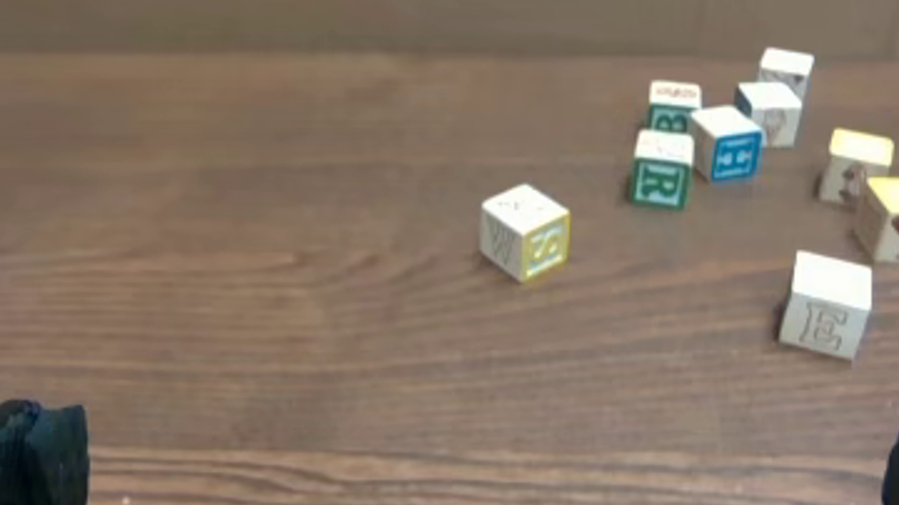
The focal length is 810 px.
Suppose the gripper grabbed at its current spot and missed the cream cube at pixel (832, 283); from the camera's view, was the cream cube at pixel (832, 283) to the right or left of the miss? right
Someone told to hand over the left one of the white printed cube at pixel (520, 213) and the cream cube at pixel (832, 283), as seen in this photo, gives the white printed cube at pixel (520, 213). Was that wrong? no
